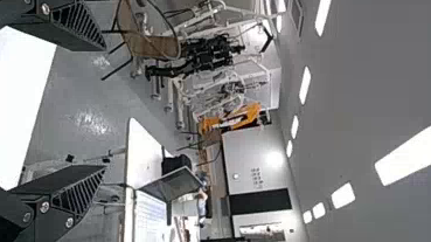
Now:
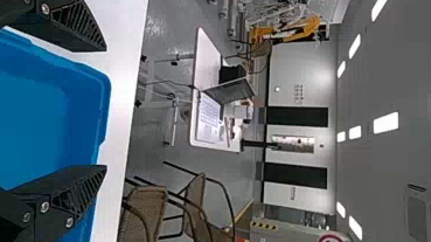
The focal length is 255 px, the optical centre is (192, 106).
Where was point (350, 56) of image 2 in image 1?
[294, 136]
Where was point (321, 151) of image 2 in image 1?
[292, 236]
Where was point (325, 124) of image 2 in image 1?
[289, 206]
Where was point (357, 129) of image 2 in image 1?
[320, 206]
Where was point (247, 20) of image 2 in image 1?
[194, 112]
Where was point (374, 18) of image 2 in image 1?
[303, 101]
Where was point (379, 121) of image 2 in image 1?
[336, 194]
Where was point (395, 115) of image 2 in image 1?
[348, 186]
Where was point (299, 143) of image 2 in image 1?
[268, 231]
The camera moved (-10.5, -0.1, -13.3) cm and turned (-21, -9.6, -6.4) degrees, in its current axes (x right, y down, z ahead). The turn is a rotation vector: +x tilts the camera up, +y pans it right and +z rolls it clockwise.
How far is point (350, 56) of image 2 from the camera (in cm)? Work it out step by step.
In image 1: (294, 136)
Lens distortion: small
Without the rotation = (294, 136) rotated by (21, 9.6, 6.4) degrees = (351, 55)
Disparity in x = 351 − 350 = 1 px, too small to triangulate
Depth ≈ 665.1 cm
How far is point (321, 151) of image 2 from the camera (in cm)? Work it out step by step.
In image 1: (292, 236)
Lens distortion: small
Without the rotation = (292, 236) rotated by (21, 9.6, 6.4) degrees = (320, 150)
Disparity in x = 320 − 321 = -1 px, too small to triangulate
Depth ≈ 765.9 cm
